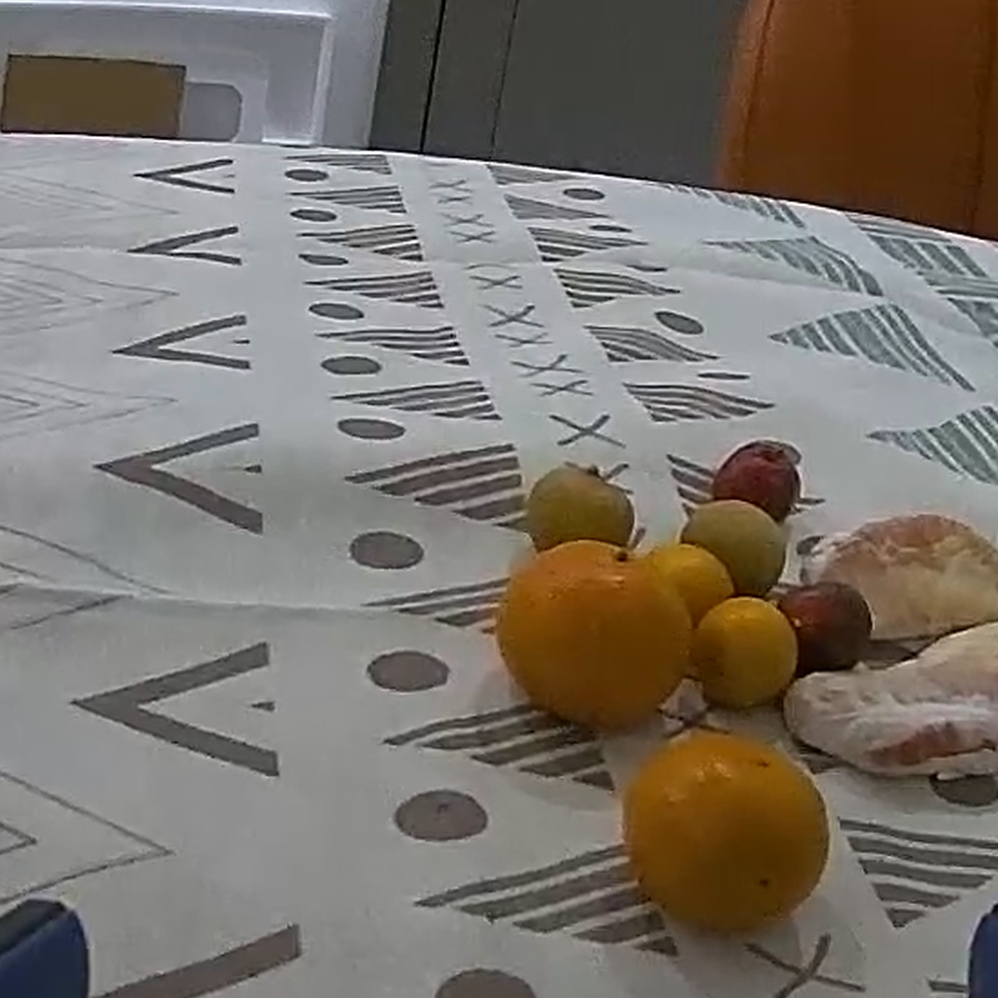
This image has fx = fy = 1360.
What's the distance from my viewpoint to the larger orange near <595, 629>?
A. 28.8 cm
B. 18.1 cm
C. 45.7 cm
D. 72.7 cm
A
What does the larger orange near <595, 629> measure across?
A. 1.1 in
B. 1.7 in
B
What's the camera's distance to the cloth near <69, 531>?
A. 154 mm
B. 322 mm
B
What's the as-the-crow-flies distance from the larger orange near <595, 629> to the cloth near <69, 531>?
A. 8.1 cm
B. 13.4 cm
B
